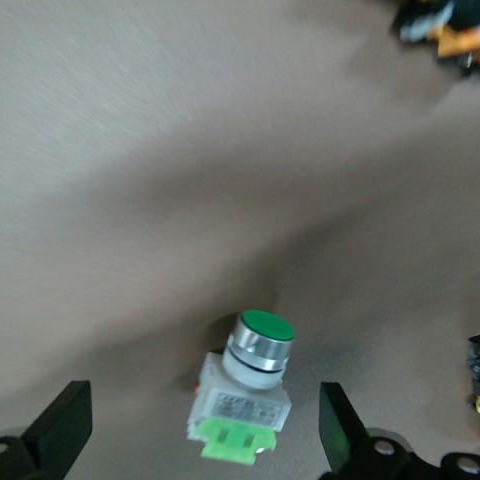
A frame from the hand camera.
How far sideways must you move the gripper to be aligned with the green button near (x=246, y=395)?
The side-to-side move that centers the gripper on the green button near (x=246, y=395) is 0.017 m right.

